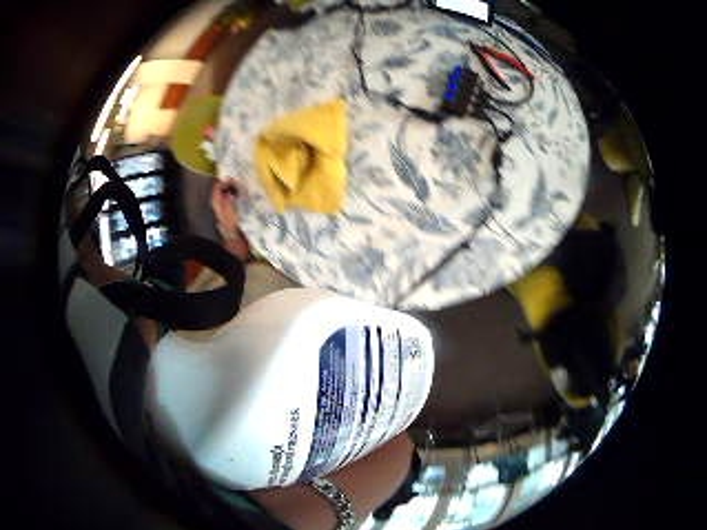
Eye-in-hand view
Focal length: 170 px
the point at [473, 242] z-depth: 0.201 meters.
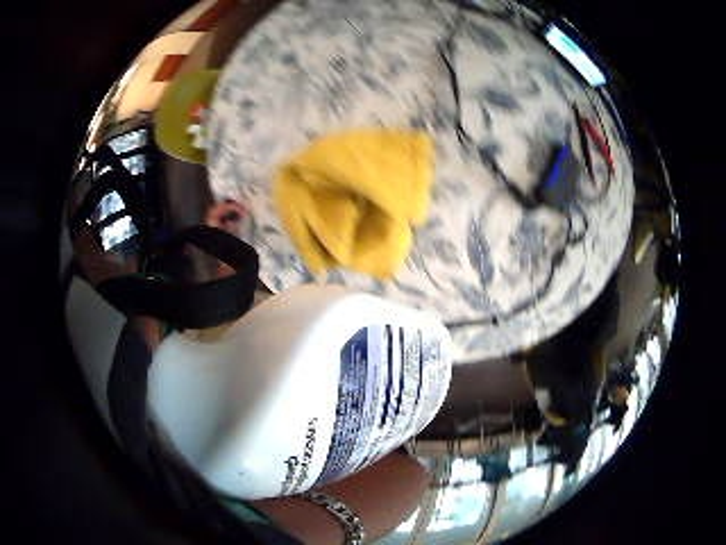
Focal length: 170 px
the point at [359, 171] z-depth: 0.152 meters.
